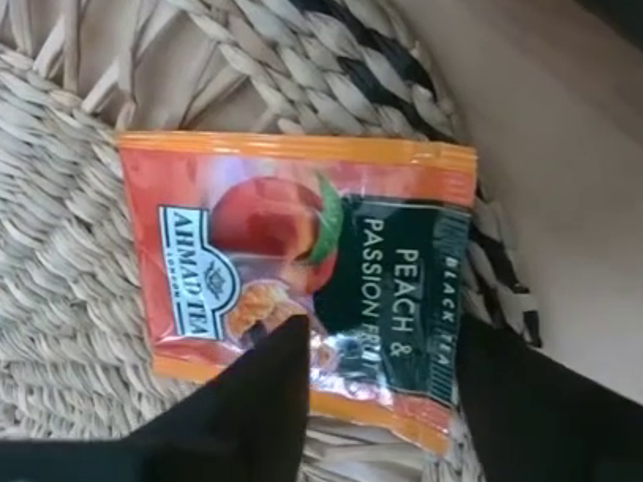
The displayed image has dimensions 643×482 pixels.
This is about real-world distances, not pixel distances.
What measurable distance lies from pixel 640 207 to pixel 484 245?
0.089ft

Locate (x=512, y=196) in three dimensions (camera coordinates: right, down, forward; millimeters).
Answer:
(35, -8, 93)

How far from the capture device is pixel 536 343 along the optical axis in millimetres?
101

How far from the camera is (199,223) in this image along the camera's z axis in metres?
0.104

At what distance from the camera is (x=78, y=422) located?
0.550 feet

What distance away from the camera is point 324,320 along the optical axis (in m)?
0.103

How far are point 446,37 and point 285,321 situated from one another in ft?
0.198

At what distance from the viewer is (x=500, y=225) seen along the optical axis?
0.307ft

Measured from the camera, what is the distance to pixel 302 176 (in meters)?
0.093

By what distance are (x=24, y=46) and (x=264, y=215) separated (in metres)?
0.068

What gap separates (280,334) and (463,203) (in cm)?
4.1

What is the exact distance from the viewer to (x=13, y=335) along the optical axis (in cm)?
16.0

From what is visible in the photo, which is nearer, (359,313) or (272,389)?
(272,389)

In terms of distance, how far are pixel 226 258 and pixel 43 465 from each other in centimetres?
6.9

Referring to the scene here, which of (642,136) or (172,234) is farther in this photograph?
(172,234)

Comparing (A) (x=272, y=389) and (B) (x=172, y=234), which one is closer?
(A) (x=272, y=389)

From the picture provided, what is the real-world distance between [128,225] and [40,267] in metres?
0.038

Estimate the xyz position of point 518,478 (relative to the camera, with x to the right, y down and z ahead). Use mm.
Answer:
(30, 36, 76)

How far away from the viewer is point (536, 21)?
81 millimetres

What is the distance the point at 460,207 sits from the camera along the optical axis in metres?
0.089

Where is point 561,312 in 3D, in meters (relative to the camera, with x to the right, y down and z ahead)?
(0.047, 0.014, 0.099)
